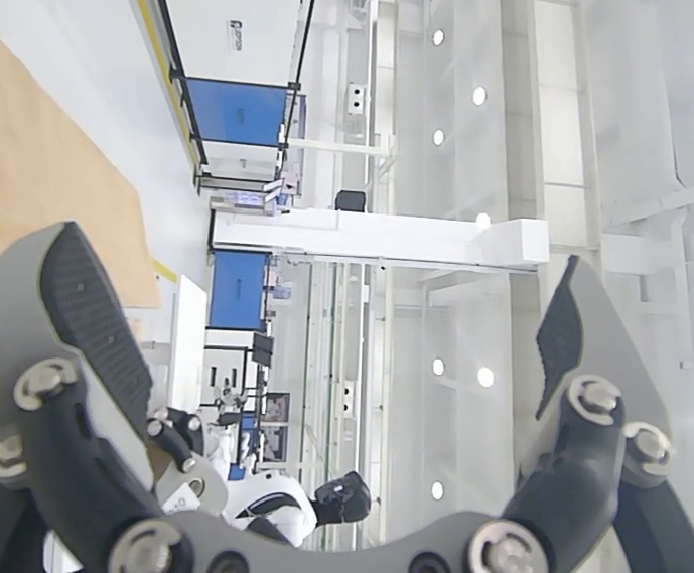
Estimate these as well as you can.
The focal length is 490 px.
**How much further from the lens than point (83, 88) is point (509, 6)? Roughly is fine.**
327 cm

**Need depth of point (663, 91) from the camera. Roughly is fine.**
414 cm

**What's the range from the camera to point (406, 131)? Roughly is fine.**
697 cm

**Depth reading at point (666, 61)? Roughly is fine.**
409 cm

